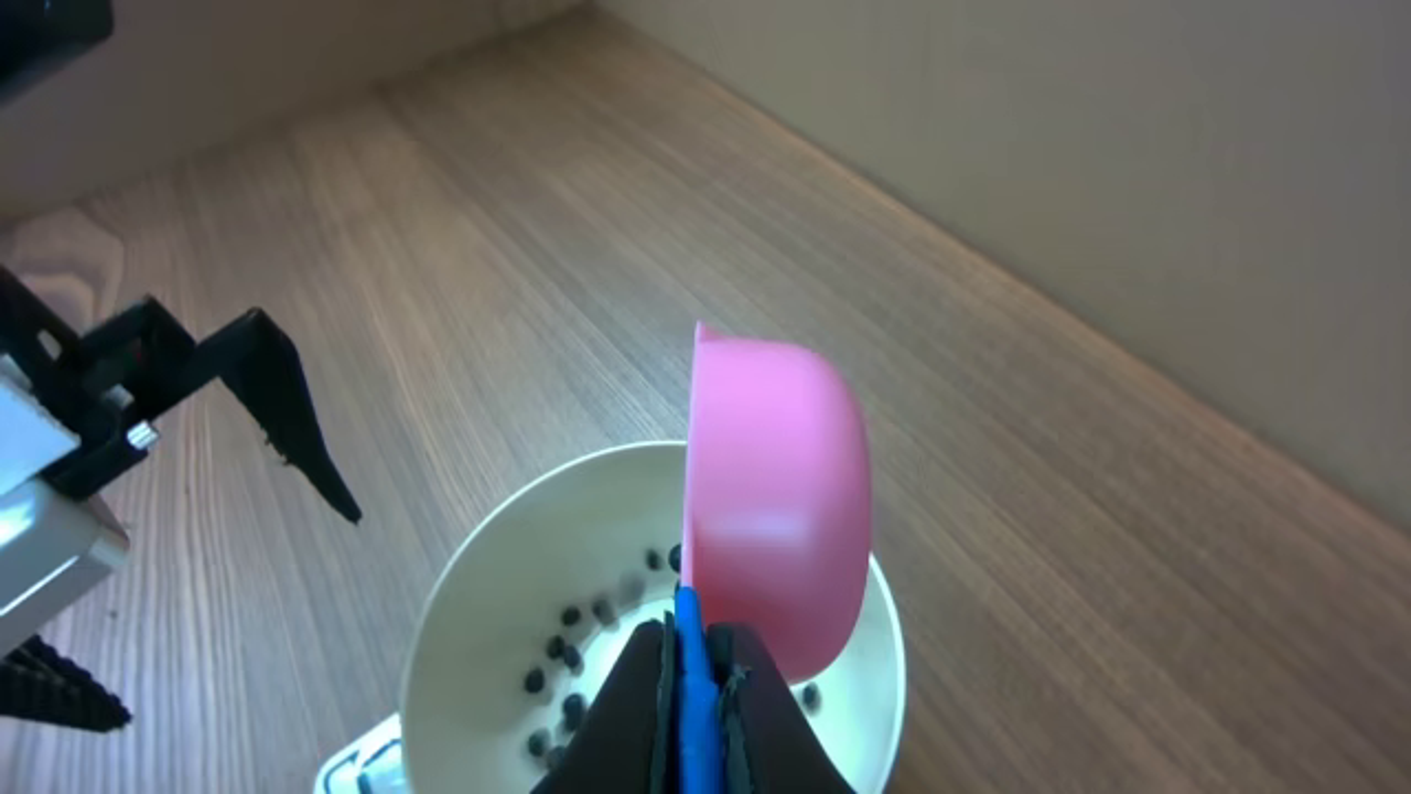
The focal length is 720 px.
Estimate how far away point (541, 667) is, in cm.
29.7
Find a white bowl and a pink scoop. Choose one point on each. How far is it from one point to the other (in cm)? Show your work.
White bowl: pixel (552, 554), depth ~ 30.2 cm
Pink scoop: pixel (777, 548), depth ~ 12.6 cm
Offset in the image plane ~ 8.6 cm
Depth offset = 30.2 - 12.6 = 17.6 cm
Distance = sqrt(offset in the image plane**2 + depth offset**2) = sqrt(8.6**2 + 17.6**2) = 19.6 cm
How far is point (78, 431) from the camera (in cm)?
18.9
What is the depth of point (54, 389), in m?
0.186
